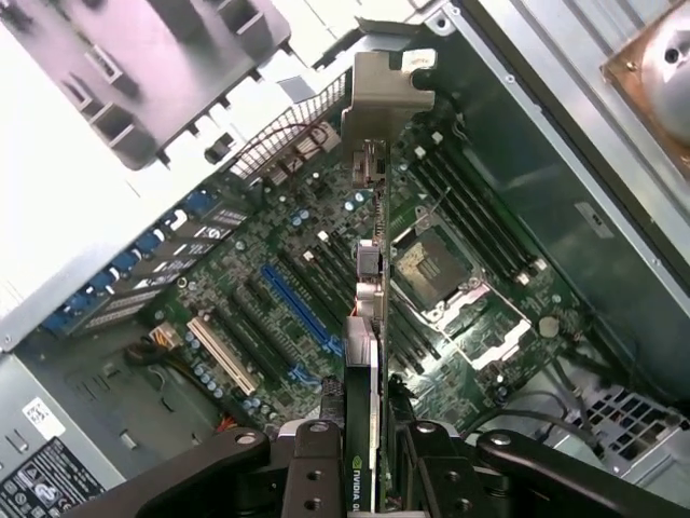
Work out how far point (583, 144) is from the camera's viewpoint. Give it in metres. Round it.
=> The camera sees point (583, 144) at a depth of 0.24 metres.
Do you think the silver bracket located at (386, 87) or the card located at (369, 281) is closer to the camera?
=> Between the silver bracket located at (386, 87) and the card located at (369, 281), the lens is nearest to the silver bracket.
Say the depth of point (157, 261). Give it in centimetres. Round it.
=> From the lens, point (157, 261) is about 30 centimetres away.
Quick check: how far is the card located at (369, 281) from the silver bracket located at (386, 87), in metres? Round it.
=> Going straight from the card located at (369, 281) to the silver bracket located at (386, 87) covers 0.07 metres.
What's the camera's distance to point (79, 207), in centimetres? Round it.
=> Point (79, 207) appears at a camera distance of 41 centimetres.
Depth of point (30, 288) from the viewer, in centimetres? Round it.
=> Point (30, 288) has a depth from the camera of 41 centimetres.
